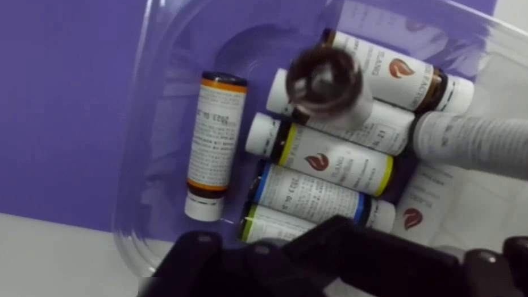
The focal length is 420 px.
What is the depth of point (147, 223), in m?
0.263
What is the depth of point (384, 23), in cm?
22.0
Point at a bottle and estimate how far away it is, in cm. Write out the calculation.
Position in the image: (299, 148)
Edge pixels: (249, 131), (389, 179)
Apparent size = √((389 - 249)² + (179 - 131)²) = 148 px
Actual size ≈ 7.4 cm
Depth = focal length · actual size / apparent size = 420 · 7.4 / 148 = 21.0 cm
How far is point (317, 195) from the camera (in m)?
0.215
